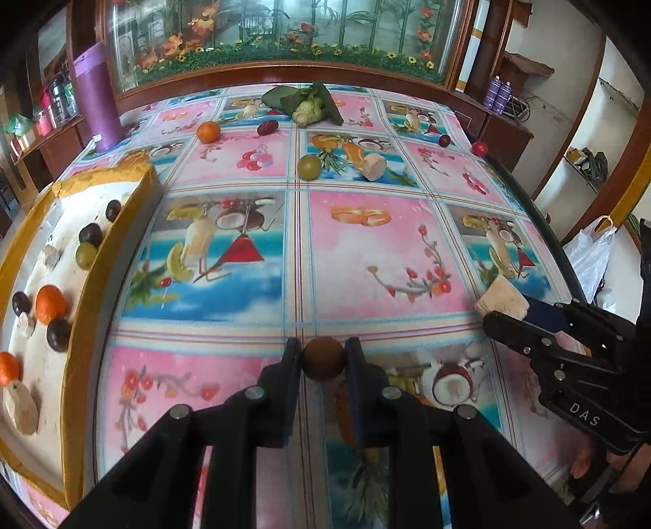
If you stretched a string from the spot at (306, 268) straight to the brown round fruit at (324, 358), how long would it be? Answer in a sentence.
The distance from the spot at (306, 268) to the brown round fruit at (324, 358) is 8.3 cm.
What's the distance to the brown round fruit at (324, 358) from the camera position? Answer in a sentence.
The brown round fruit at (324, 358) sits 10.6 cm from the camera.
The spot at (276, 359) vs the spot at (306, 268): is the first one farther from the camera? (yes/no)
No
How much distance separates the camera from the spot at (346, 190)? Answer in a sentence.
The scene depth at the spot at (346, 190) is 22.9 cm.
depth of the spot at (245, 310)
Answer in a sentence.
The camera is separated from the spot at (245, 310) by 15.4 cm.
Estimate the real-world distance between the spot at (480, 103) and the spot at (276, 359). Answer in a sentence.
The direct distance between the spot at (480, 103) and the spot at (276, 359) works out to 156.1 cm.
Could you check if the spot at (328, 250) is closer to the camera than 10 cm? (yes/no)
No
